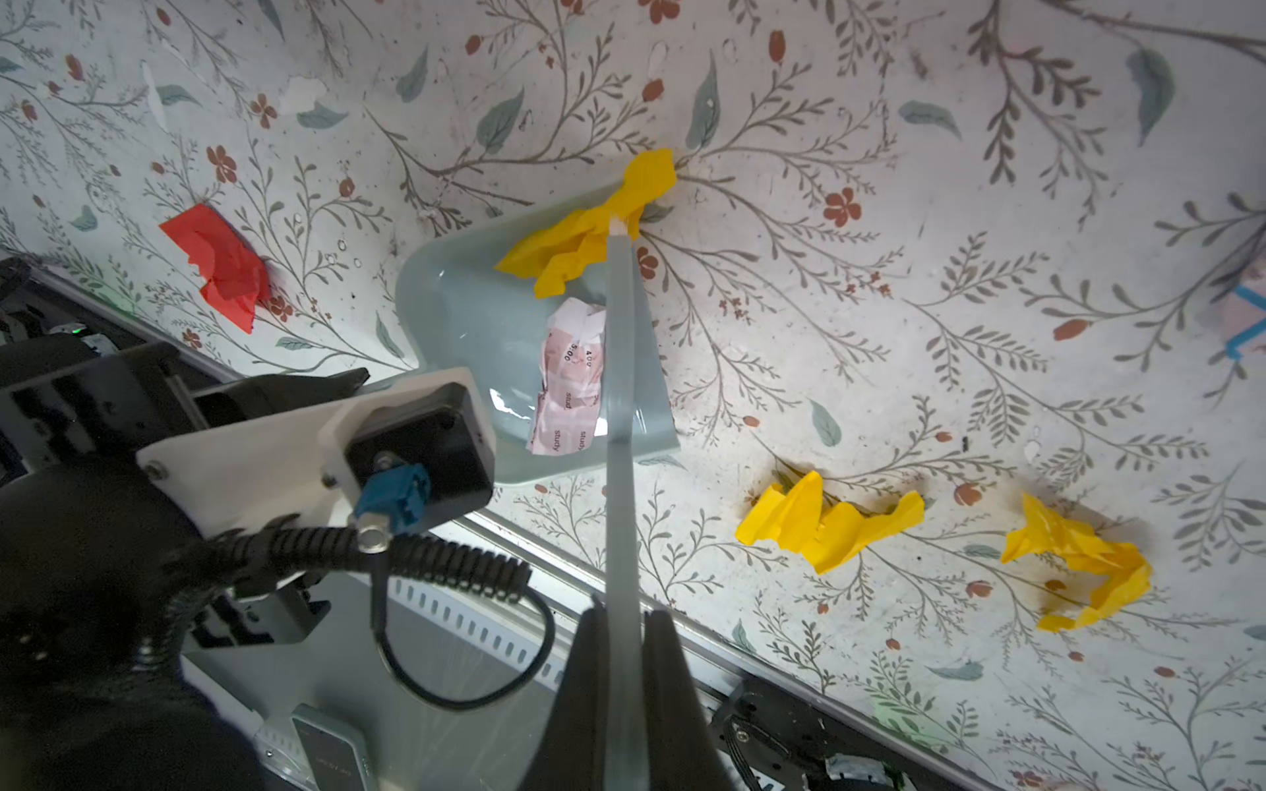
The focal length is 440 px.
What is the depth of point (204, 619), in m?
0.159
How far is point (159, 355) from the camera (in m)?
0.133
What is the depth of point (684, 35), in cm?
17.5
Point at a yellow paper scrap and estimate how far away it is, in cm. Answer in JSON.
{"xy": [551, 256], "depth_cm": 19.9}
